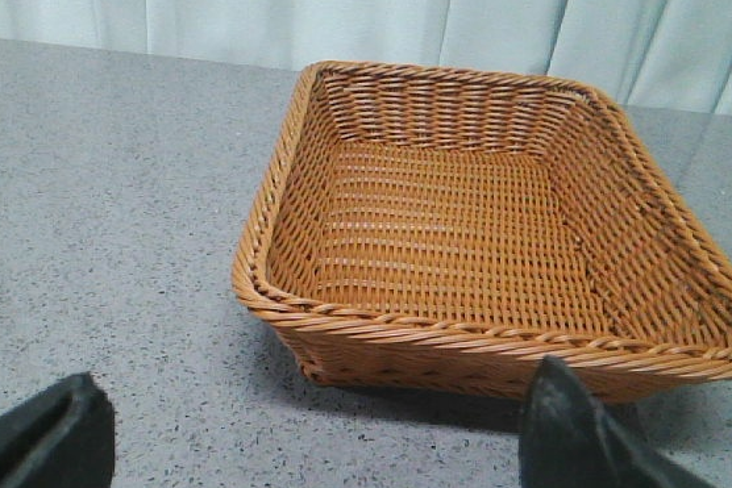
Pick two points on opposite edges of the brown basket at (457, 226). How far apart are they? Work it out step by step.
Real size: about 24.3 cm
Edges: (250, 216), (718, 249)
Size in the image = sqrt((718 - 250)^2 + (249 - 216)^2) = 469 px
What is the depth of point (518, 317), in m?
0.370
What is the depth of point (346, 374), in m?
0.312
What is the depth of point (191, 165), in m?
0.513
